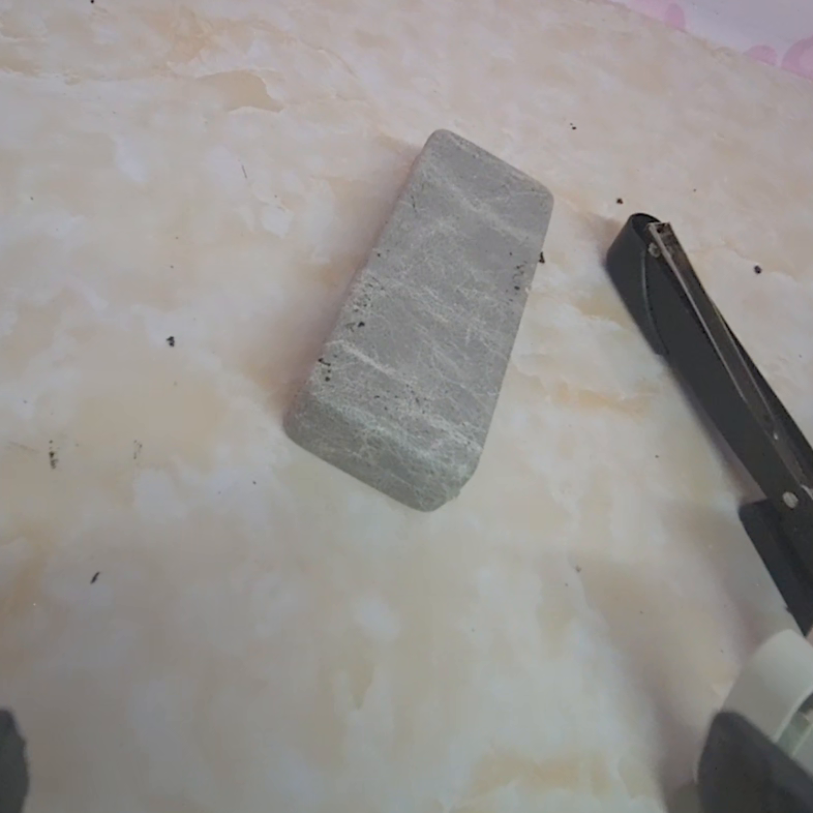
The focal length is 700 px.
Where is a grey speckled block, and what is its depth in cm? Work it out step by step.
Location: (397, 400)
Endpoints: (354, 281), (508, 358)
Size in pixels = sqrt((508 - 354)^2 + (358 - 281)^2) = 172 px
True size: about 6.4 cm
Depth = focal length * true size / size in pixels = 700 * 6.4 / 172 = 26.0 cm
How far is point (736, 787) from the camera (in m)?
0.09
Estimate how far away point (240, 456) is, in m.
0.25
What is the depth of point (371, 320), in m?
0.25
